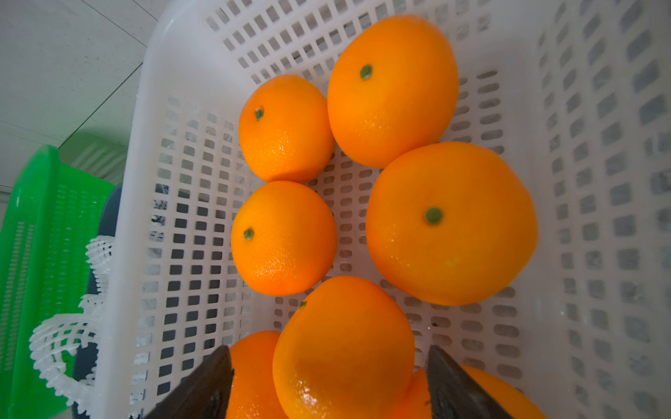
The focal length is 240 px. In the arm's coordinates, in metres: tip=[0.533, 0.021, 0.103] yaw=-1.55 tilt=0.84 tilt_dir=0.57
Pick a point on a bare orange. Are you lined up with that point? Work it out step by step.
Bare orange: at (343, 360)
Spot straight below the gripper: (329, 354)
Error right in the picture ≈ 0.005 m
Error up in the picture ≈ -0.002 m
Picture right, in the arm's axes = (cos(yaw), sin(yaw)) = (cos(-1.55), sin(-1.55)) = (0.021, -1.000)
Picture up, in the arm's axes = (-sin(yaw), cos(yaw)) = (1.000, 0.021)
Move = error right × picture right + error up × picture up = 0.005 × (0.021, -1.000) + (-0.002) × (1.000, 0.021) = (-0.002, -0.005) m
Goal = tip + move = (0.533, 0.021) + (-0.002, -0.005) = (0.531, 0.016) m
Length of the move = √((-0.002)² + (-0.005)²) = 0.005 m
Lined up (within 0.02 m)? 0.005 < 0.02, so yes
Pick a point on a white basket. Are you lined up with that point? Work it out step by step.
White basket: at (564, 67)
Spot straight below the gripper: (329, 354)
Error right in the picture ≈ 0.097 m
Error up in the picture ≈ 0.112 m
Picture right, in the arm's axes = (cos(yaw), sin(yaw)) = (cos(-1.55), sin(-1.55)) = (0.021, -1.000)
Picture up, in the arm's axes = (-sin(yaw), cos(yaw)) = (1.000, 0.021)
Move = error right × picture right + error up × picture up = 0.097 × (0.021, -1.000) + 0.112 × (1.000, 0.021) = (0.114, -0.095) m
Goal = tip + move = (0.533, 0.021) + (0.114, -0.095) = (0.647, -0.074) m
Length of the move = √(0.114² + (-0.095)²) = 0.148 m
Lined up (within 0.02 m)? 0.148 ≥ 0.02, so no
